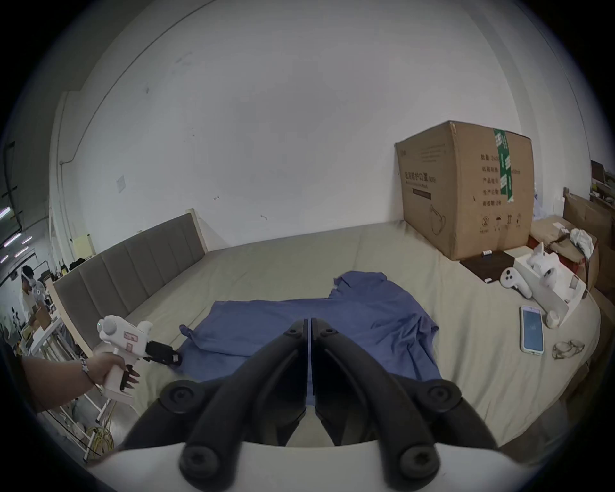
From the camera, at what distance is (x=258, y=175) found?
1.119 meters

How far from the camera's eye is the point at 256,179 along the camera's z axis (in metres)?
1.131

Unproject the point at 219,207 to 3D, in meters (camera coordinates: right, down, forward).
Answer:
(-0.659, -0.293, 1.239)

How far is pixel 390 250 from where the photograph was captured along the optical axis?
72.5 centimetres

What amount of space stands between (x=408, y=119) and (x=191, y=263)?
1.787m

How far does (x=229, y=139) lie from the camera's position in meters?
1.041

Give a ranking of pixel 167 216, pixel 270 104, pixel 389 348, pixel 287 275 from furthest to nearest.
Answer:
pixel 167 216, pixel 270 104, pixel 287 275, pixel 389 348

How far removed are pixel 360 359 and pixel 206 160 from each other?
1464 millimetres

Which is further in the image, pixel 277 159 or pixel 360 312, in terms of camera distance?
pixel 277 159

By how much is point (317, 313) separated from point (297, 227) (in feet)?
2.689

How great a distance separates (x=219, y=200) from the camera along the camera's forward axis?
3.999 ft

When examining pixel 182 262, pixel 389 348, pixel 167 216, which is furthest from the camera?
pixel 167 216

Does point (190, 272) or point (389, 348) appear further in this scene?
point (190, 272)

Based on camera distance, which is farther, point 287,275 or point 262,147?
point 262,147

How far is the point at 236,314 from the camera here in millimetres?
527

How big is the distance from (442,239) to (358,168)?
0.657m

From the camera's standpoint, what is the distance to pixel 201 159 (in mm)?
1112

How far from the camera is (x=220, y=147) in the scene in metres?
1.068

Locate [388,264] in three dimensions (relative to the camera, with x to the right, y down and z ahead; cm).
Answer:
(30.0, 6.7, 62.7)

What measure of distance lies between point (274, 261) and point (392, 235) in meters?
0.618

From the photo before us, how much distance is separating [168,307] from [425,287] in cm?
100.8

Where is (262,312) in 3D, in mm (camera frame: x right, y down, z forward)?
(-134, 198, 515)

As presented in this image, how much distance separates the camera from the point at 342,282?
0.565m
